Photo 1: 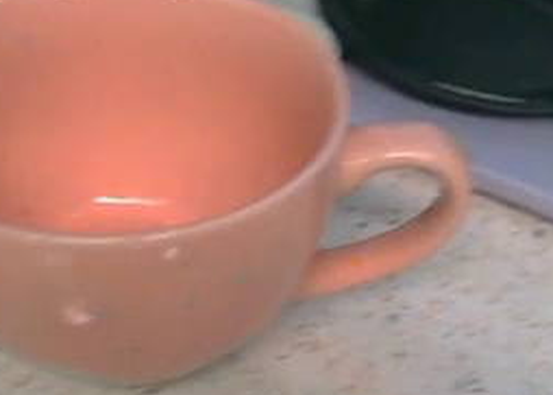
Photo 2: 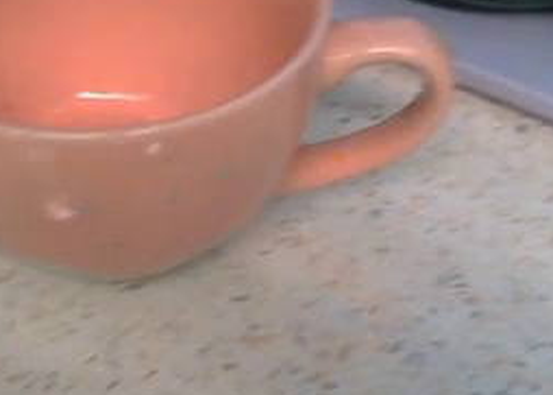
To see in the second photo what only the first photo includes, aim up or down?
up
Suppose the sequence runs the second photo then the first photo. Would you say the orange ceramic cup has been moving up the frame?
no
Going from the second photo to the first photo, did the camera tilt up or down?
up
